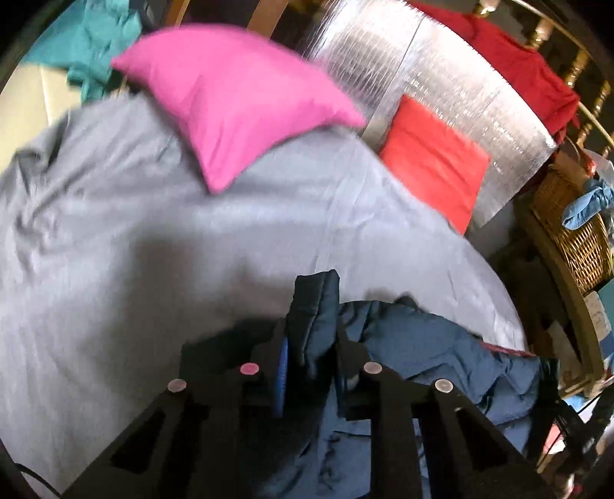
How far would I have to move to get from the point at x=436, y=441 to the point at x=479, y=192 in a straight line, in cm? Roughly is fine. 99
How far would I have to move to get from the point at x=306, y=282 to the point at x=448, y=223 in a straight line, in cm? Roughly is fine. 62
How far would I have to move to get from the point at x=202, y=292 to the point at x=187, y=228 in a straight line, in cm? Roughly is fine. 7
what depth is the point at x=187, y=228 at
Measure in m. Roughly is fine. 0.22
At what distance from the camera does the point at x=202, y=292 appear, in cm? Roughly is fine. 19
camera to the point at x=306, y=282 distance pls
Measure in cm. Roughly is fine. 13
